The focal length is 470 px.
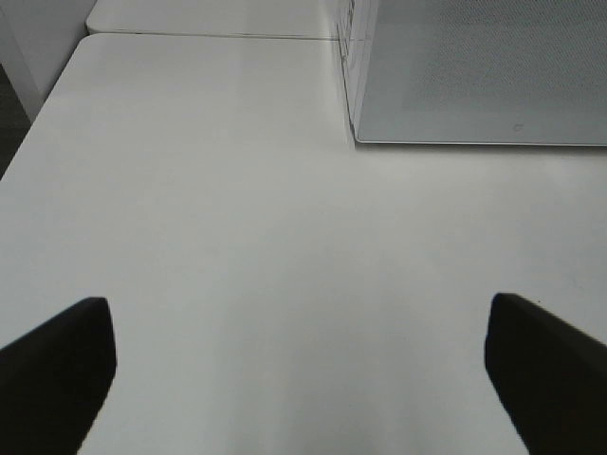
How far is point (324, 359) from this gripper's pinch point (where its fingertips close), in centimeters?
25.7

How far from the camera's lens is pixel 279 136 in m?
0.54

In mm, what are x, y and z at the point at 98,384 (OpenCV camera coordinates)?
(-48, 42, 111)

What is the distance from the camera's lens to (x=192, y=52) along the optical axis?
65.1 cm

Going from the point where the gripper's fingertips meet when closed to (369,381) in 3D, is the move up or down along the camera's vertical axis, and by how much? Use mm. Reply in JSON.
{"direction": "down", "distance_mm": 99}

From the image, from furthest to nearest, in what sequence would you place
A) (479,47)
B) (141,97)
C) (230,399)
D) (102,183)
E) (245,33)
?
(245,33)
(141,97)
(102,183)
(479,47)
(230,399)

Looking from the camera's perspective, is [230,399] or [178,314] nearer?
[230,399]

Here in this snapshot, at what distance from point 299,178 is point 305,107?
12.5 cm

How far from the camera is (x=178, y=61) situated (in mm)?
635

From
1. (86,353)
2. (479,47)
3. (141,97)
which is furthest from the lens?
(141,97)

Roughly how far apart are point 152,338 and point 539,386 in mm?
322

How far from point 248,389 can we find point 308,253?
13.3 cm

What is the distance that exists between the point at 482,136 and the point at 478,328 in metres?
0.23

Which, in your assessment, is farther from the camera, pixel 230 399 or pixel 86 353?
pixel 230 399

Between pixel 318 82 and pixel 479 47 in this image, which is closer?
pixel 479 47

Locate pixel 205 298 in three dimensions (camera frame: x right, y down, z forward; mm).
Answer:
(-81, 77, 394)

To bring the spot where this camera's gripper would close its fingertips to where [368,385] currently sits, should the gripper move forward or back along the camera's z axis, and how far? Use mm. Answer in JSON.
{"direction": "forward", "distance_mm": 230}

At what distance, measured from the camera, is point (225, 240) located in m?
0.44

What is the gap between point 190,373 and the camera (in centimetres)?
35.1

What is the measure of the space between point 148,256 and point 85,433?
0.33 m

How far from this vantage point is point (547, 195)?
0.49 meters

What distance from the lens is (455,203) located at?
47.9 cm

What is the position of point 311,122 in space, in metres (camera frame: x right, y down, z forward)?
(0.012, -0.101, 0.559)

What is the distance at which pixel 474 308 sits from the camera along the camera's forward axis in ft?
1.31

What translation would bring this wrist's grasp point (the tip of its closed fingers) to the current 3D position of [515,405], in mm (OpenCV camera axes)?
(49, 14, -12)

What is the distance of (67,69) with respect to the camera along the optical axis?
2.010 ft

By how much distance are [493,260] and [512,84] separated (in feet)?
0.58
